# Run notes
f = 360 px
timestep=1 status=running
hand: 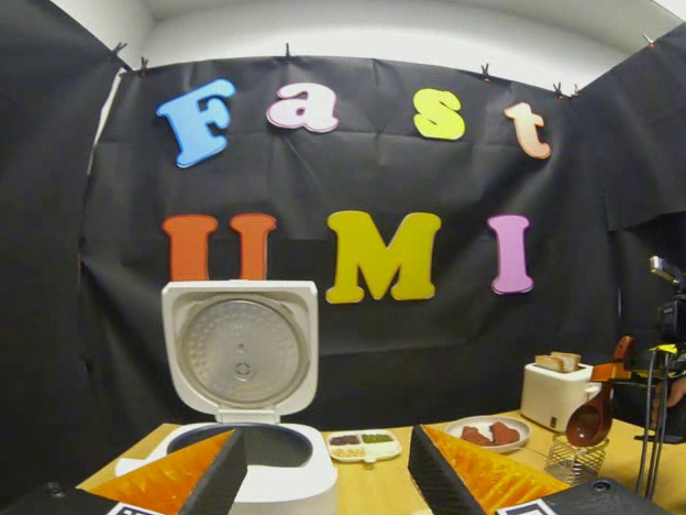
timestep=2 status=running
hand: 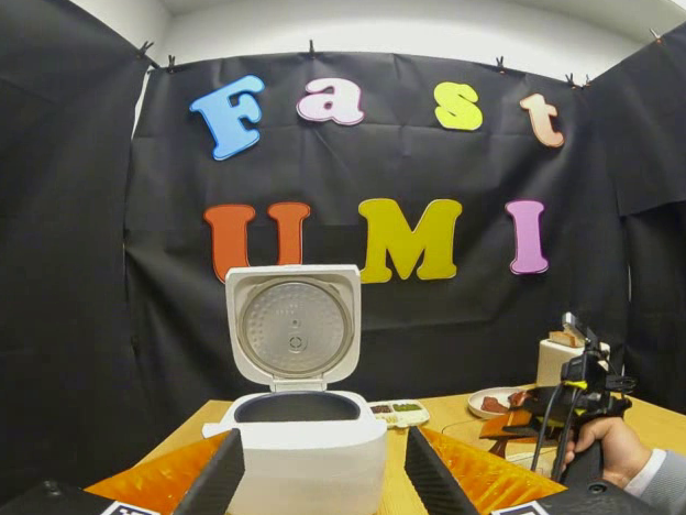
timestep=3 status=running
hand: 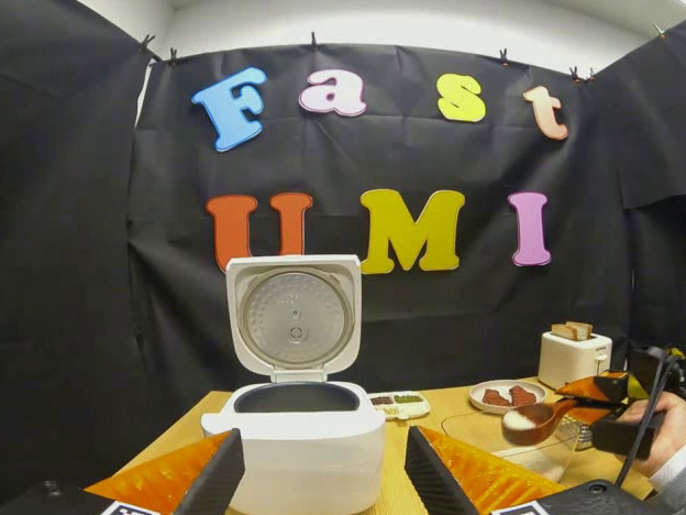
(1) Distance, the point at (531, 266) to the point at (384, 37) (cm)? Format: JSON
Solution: {"answer_cm": 110.2}
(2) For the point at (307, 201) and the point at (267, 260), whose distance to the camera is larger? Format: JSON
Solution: {"answer": "point at (307, 201)"}
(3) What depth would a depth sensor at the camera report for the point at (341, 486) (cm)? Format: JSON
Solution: {"answer_cm": 32.3}
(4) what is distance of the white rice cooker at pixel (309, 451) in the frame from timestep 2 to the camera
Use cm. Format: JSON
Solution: {"answer_cm": 31.1}
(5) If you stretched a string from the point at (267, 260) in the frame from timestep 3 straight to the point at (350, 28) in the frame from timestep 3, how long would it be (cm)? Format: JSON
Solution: {"answer_cm": 119.5}
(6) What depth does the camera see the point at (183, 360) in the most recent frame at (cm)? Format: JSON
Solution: {"answer_cm": 94.0}
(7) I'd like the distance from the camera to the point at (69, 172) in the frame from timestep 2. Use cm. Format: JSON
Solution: {"answer_cm": 70.8}
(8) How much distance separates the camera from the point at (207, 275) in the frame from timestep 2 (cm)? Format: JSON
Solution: {"answer_cm": 98.4}
